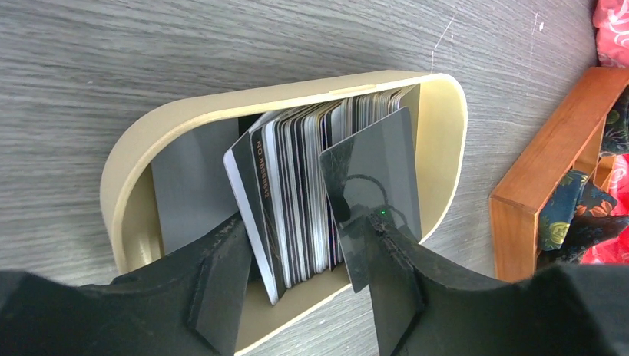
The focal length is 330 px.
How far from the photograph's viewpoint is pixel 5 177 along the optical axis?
107 millimetres

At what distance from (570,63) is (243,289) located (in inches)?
18.22

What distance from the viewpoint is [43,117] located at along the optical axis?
4.27 inches

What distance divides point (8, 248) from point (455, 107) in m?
0.21

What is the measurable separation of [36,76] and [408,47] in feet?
0.62

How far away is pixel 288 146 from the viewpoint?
13.4 centimetres

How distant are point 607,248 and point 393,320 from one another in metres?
0.69

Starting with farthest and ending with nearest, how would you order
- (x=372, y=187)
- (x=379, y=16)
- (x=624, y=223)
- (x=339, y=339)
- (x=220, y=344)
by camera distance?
(x=624, y=223) → (x=339, y=339) → (x=379, y=16) → (x=372, y=187) → (x=220, y=344)

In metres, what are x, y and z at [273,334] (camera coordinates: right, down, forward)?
(-0.018, 0.069, 0.145)

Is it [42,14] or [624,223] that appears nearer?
[42,14]

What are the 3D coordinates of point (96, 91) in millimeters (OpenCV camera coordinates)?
(-77, -31, 115)

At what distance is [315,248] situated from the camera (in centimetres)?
16.2

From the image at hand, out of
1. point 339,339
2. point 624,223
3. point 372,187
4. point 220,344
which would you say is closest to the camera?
point 220,344

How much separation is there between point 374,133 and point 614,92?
41.9 cm

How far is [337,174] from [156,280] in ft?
0.28

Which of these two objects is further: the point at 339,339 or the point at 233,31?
the point at 339,339

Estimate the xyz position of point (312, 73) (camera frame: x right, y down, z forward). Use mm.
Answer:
(-1, -54, 170)

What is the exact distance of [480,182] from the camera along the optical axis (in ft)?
1.11

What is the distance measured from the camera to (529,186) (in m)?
0.35

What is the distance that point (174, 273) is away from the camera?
0.08 meters

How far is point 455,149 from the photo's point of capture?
20.4 centimetres

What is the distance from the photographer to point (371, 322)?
287 mm

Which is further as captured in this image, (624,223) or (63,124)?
(624,223)
